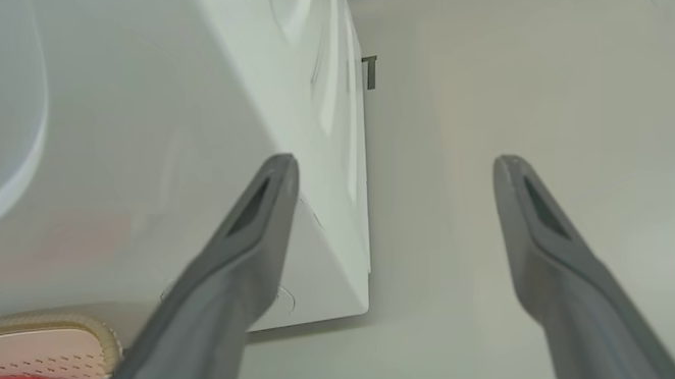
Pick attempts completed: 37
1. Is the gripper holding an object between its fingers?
No, it is not.
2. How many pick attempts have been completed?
A total of 37 pick attempts have been completed.
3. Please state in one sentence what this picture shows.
The picture shows two grey gripper fingers in front of a large white object and a plain pale surface, with part of a pink item in the lower left corner.
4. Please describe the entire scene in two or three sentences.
A large, glossy white object with moulded contours occupies the left side of the view, beside a plain pale surface on the right. Two grey gripper fingers extend into the frame from the bottom. Part of a pink item with a beige rim is visible in the lower left corner.
5. Give me the range from the camera to pixel (542,84).
Maybe 63.9 cm.
6. How far away from the viewer does the washing machine near (182,12) sit?
It's roughly 23.6 cm from the lens.
